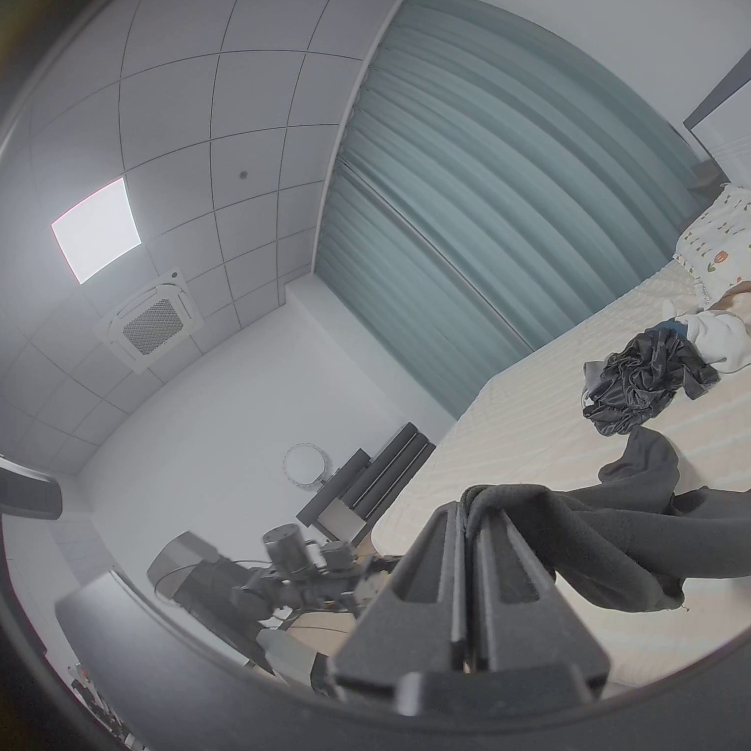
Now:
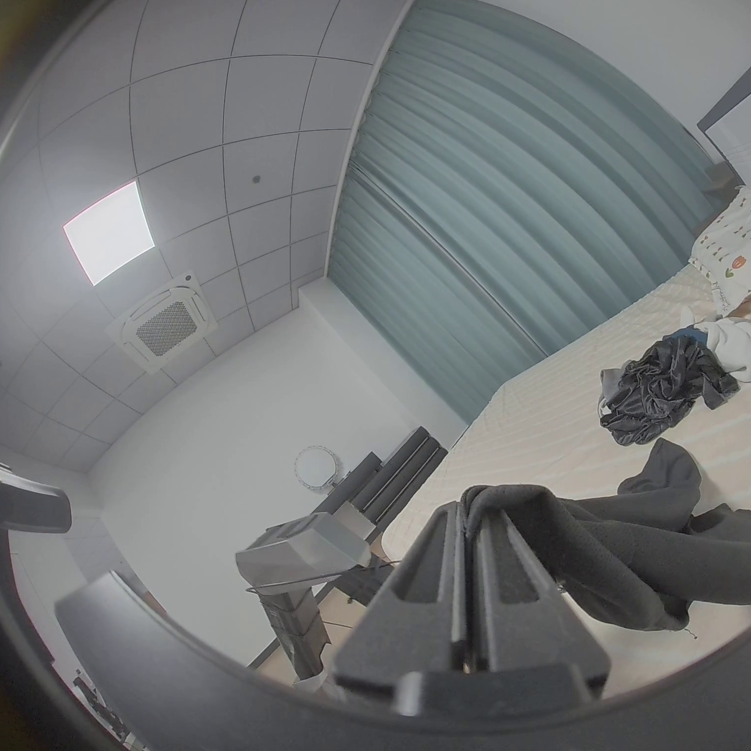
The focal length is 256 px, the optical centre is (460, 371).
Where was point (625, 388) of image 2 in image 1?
[607, 379]
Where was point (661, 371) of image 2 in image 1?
[642, 362]
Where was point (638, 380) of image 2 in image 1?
[620, 371]
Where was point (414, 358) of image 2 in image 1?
[402, 355]
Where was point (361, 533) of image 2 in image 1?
[352, 529]
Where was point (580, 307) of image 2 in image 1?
[566, 303]
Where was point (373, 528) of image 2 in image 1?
[363, 524]
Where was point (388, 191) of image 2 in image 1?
[375, 186]
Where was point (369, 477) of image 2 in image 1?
[358, 474]
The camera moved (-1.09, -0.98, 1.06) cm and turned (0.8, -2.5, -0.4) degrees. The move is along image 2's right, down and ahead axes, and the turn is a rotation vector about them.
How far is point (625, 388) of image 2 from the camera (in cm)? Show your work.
Same point in image 1: (607, 379)
Lens distortion: too large to triangulate
Depth by eye ≈ 56.0 cm
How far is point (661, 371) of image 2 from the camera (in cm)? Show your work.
Same point in image 1: (642, 362)
Lens distortion: too large to triangulate
Depth by eye ≈ 49.4 cm
